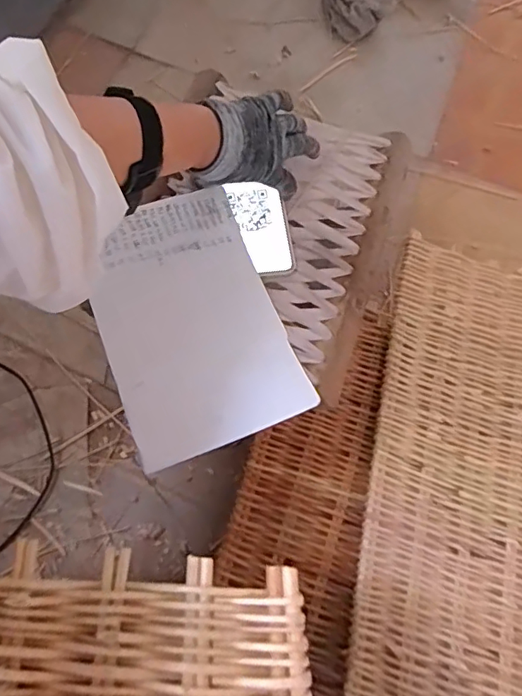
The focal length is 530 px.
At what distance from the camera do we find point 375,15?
94.9 centimetres

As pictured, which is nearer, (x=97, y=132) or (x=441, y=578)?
(x=97, y=132)

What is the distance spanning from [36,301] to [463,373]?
0.583 metres

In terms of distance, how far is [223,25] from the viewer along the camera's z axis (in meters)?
0.960

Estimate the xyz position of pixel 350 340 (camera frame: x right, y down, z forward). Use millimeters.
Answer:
(78, -13, 517)

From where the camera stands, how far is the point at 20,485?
710 millimetres

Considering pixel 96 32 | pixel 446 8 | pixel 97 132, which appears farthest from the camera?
pixel 446 8

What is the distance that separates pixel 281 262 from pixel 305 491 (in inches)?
11.65

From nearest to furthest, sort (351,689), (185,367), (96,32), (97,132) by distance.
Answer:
(97,132)
(185,367)
(351,689)
(96,32)

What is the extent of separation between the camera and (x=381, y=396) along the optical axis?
0.710 m

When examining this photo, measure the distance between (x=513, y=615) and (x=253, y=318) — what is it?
0.443 meters

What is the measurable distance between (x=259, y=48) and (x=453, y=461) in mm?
781

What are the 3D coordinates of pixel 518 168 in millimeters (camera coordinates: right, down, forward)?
(432, -317, 948)

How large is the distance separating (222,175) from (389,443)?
0.395m

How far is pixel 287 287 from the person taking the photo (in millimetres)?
541

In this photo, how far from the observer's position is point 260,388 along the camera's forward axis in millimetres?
495

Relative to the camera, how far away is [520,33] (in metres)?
1.038

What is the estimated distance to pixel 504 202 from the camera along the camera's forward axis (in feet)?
3.051

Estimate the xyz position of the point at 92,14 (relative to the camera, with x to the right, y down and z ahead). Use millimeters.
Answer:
(-323, -647, 901)

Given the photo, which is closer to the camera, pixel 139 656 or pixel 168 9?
pixel 139 656

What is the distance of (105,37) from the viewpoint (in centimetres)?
91.1

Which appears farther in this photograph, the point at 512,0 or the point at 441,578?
the point at 512,0

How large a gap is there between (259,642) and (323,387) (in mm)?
216
